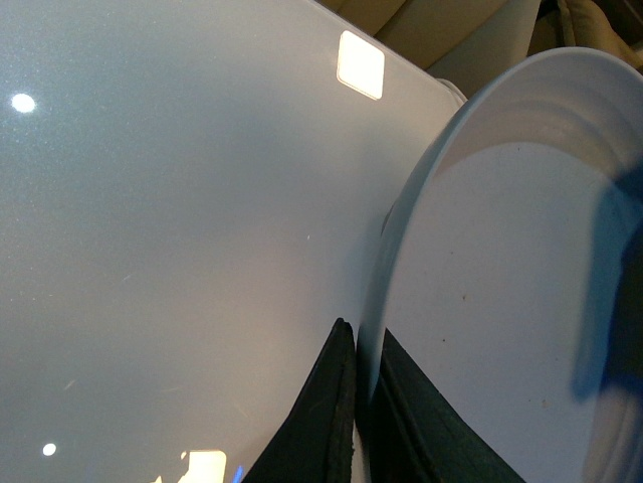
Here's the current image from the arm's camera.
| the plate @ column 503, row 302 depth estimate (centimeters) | 13.8 |
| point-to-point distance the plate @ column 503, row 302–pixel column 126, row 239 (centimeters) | 31.8 |
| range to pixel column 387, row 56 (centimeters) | 62.2 |
